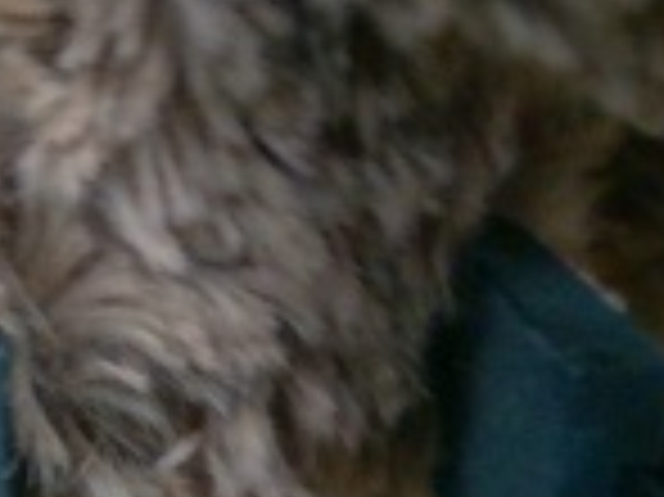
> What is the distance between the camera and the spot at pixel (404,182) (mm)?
80 mm
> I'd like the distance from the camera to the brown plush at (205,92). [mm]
74 mm
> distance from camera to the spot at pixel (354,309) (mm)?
81 mm
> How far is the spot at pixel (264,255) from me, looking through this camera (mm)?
77 mm
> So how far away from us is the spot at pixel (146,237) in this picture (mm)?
75 mm
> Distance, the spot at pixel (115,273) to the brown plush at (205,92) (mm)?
16 mm
